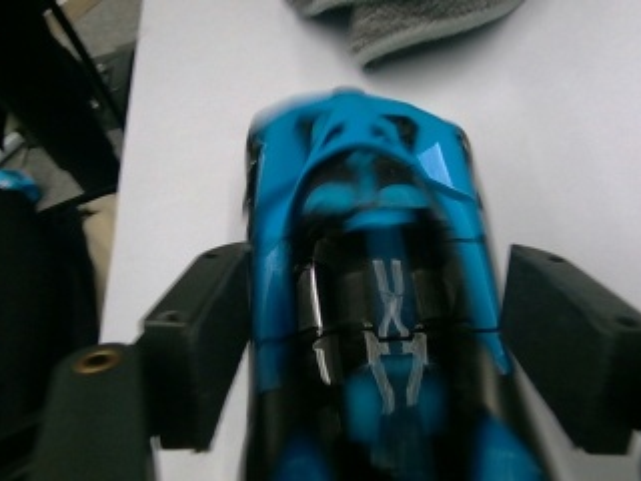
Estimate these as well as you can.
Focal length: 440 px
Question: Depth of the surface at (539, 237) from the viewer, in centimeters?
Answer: 13.5 centimeters

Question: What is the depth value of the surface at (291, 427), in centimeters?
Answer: 7.5 centimeters

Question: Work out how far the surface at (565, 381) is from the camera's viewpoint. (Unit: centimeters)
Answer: 6.7 centimeters

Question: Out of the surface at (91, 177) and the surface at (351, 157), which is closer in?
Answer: the surface at (351, 157)

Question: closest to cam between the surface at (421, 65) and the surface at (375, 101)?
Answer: the surface at (375, 101)

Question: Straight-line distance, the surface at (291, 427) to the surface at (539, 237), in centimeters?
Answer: 10.1 centimeters

